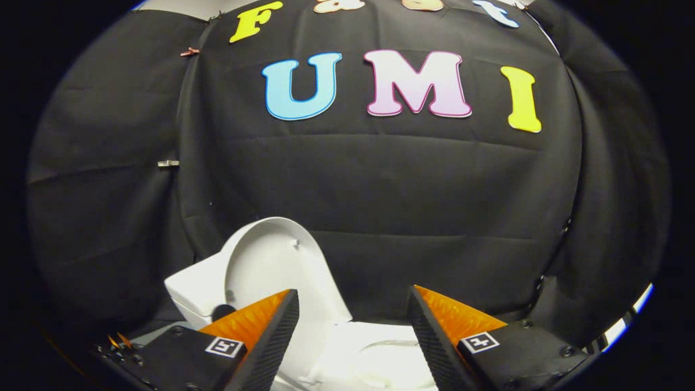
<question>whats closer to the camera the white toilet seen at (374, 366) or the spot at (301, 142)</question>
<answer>The white toilet seen at (374, 366).</answer>
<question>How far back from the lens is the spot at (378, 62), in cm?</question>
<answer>About 68.4 cm.</answer>
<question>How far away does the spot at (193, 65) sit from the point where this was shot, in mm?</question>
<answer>About 761 mm.</answer>
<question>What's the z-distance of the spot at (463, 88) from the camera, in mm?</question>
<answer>About 651 mm.</answer>
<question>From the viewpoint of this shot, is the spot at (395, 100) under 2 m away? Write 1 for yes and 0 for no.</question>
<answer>1</answer>
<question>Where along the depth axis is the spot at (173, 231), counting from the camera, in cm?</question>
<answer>About 84.3 cm.</answer>
